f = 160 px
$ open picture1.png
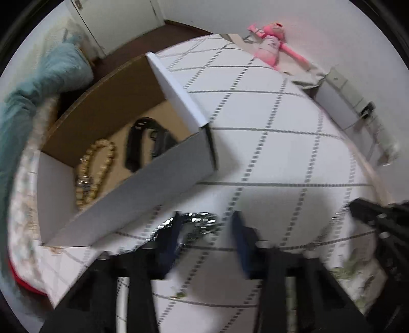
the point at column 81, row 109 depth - 4.6 in
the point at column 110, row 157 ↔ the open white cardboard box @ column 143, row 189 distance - 3.8 in
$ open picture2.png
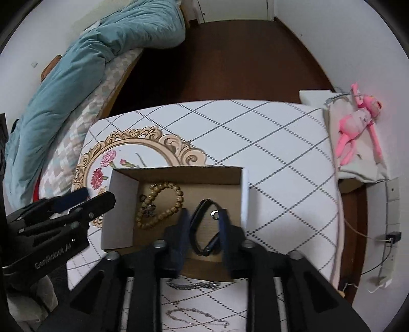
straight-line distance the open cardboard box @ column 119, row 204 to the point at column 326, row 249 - 12.3 in
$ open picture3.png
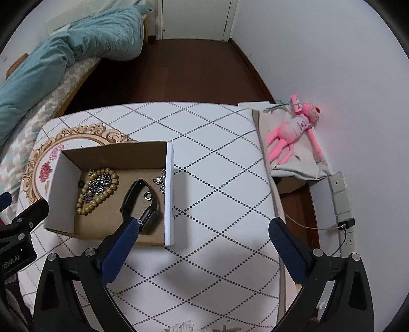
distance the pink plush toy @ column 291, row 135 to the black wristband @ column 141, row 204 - 25.1 in
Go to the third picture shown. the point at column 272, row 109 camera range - 25.5 in
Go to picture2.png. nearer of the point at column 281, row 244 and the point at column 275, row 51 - the point at column 281, row 244
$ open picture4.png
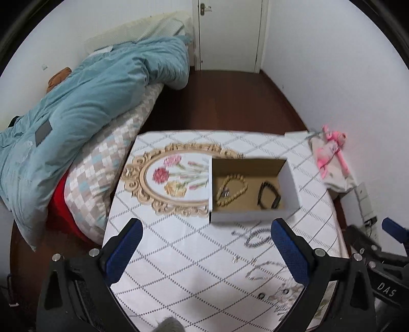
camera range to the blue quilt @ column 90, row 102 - 13.2 in
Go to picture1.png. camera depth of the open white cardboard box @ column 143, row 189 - 3.8 in
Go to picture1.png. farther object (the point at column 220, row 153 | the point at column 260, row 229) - the point at column 220, row 153
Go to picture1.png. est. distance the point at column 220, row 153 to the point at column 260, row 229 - 3.1 in
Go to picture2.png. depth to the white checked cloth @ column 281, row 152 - 8.6 in
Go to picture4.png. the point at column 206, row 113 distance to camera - 48.6 in
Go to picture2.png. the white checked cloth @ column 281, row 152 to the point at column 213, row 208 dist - 5.2 in
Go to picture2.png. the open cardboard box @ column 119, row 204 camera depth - 8.1 in
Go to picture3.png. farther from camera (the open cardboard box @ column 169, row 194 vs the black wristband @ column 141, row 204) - the black wristband
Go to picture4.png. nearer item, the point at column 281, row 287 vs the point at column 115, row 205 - the point at column 281, row 287
